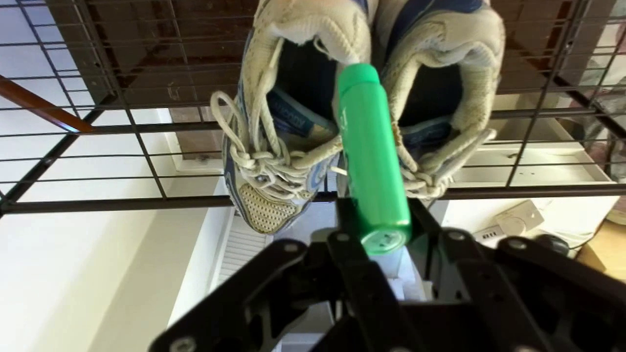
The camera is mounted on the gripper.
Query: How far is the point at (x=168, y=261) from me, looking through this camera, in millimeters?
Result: The point at (x=168, y=261) sits about 1271 mm away.
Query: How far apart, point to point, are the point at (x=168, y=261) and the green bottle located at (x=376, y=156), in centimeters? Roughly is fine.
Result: Roughly 128 cm in a straight line.
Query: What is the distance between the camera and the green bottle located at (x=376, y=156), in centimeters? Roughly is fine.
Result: Depth: 16 cm.
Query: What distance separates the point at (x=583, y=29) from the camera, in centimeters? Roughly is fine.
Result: Maybe 60 cm.
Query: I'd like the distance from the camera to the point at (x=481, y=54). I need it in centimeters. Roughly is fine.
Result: About 21 cm from the camera.
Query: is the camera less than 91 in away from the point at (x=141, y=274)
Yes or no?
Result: Yes
